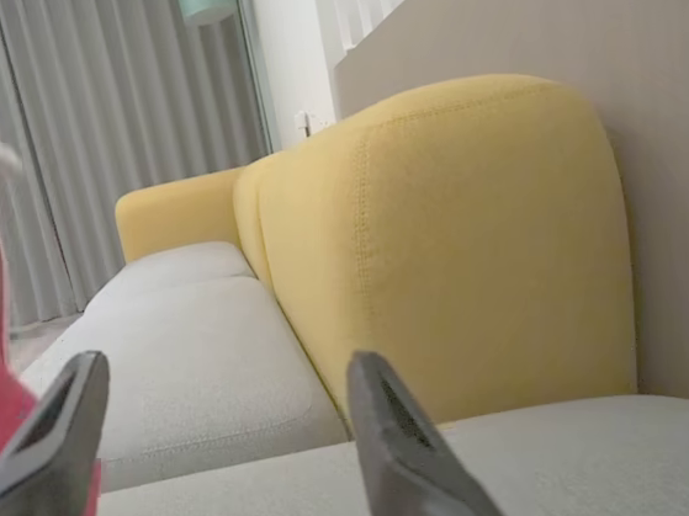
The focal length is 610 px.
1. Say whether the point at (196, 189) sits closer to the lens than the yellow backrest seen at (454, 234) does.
nope
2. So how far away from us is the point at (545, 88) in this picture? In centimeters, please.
70.1
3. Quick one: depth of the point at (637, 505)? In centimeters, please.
40.5
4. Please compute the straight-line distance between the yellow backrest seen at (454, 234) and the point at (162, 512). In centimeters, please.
39.7
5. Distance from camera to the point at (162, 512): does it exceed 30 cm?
yep
